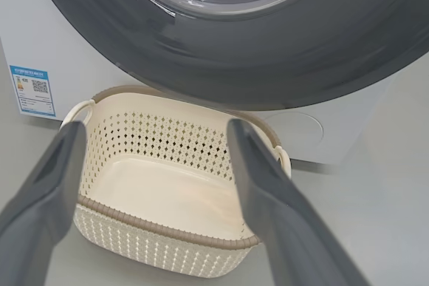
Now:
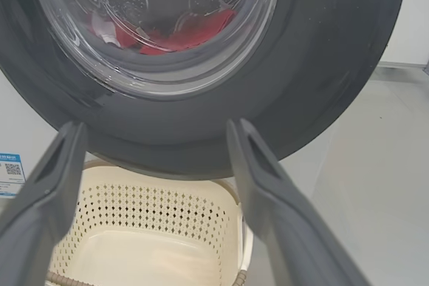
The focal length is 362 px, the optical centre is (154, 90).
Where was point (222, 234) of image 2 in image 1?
hidden
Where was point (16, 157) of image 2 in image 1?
[44, 74]
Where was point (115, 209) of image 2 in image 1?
[141, 138]
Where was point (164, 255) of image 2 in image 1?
[188, 188]
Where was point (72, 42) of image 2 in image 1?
out of view
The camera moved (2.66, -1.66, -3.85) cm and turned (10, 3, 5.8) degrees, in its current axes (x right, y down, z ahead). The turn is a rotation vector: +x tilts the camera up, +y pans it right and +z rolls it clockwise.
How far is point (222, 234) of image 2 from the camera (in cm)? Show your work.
Same point in image 1: hidden, so can't triangulate
Depth ≈ 50.9 cm
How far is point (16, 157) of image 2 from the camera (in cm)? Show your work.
Same point in image 1: (44, 74)
Lens distortion: small
Corrected for the turn = (44, 74) rotated by (-10, -3, -5.8) degrees = (24, 150)
Shift in x = 24 - 16 = 8 px, too small to triangulate
Depth ≈ 54.7 cm
